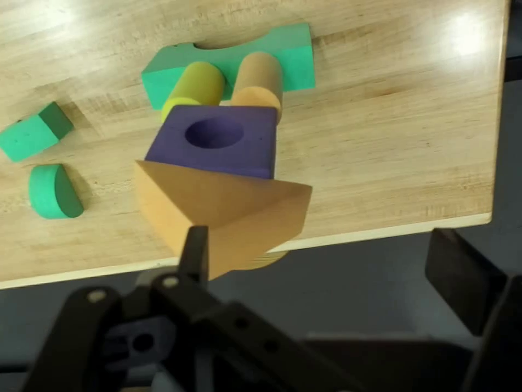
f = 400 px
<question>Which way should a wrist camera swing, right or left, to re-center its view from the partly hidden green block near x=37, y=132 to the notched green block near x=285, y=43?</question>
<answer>right</answer>
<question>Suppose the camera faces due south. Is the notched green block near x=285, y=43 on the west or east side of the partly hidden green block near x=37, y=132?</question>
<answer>west</answer>
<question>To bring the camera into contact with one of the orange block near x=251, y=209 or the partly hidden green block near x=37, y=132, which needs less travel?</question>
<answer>the orange block</answer>
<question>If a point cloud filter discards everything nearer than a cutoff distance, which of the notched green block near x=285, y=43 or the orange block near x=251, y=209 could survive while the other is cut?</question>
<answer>the notched green block</answer>
